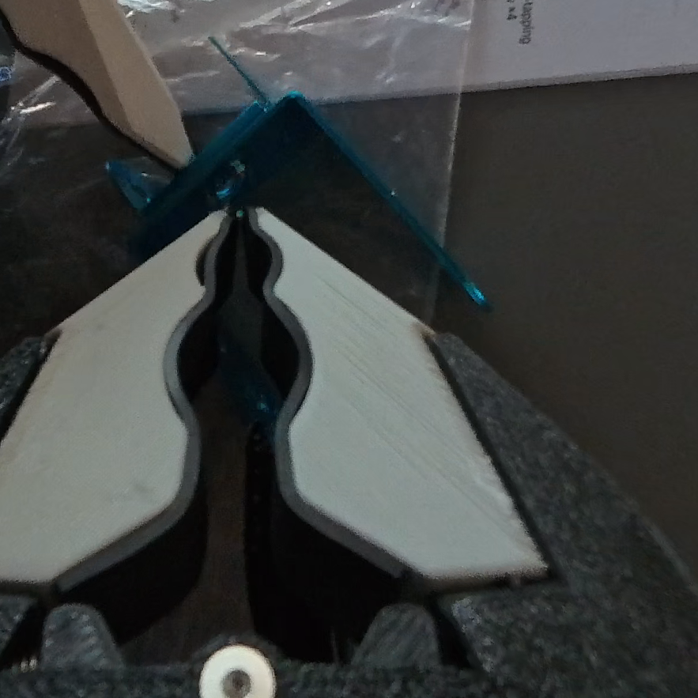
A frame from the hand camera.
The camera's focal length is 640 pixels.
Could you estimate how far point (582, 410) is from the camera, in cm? I'd estimate 14.9cm.
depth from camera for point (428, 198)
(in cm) The camera is 15.7cm from point (428, 198).
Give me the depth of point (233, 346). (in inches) Depth: 6.5in.
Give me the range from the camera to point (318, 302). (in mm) Roughly 103mm from the viewpoint.
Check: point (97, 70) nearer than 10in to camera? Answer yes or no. yes
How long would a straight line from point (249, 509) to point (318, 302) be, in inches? roughly 3.1in
